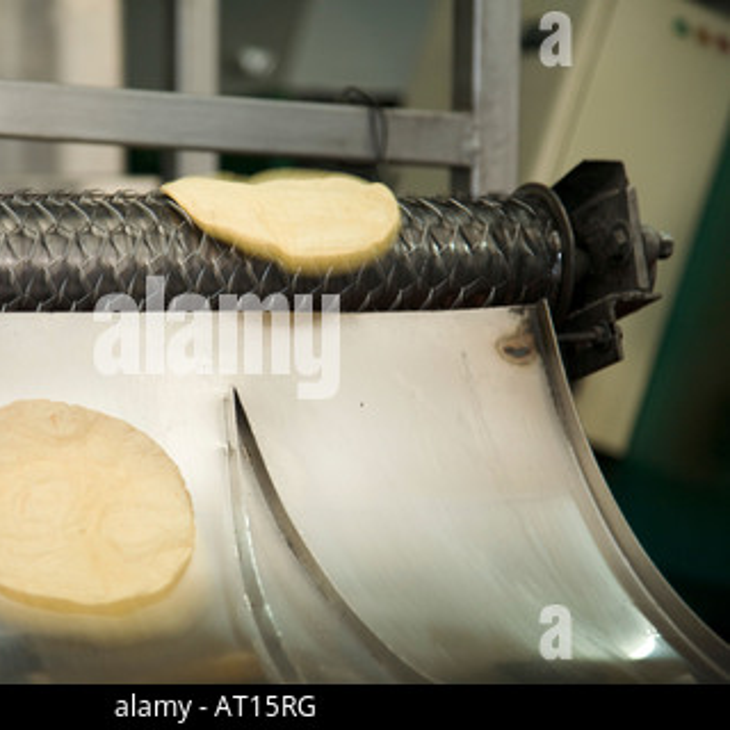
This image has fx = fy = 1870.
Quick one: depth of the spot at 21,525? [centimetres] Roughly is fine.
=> The camera is 99 cm from the spot at 21,525.
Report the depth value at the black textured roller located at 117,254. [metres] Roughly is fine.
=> Roughly 1.10 m.
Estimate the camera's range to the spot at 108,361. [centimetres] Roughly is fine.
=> It's about 108 cm away.
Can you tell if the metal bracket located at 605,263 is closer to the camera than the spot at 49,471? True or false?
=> false
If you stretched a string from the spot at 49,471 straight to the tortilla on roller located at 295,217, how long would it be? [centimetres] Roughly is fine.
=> The distance is about 23 cm.
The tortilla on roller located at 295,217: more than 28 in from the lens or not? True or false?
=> true
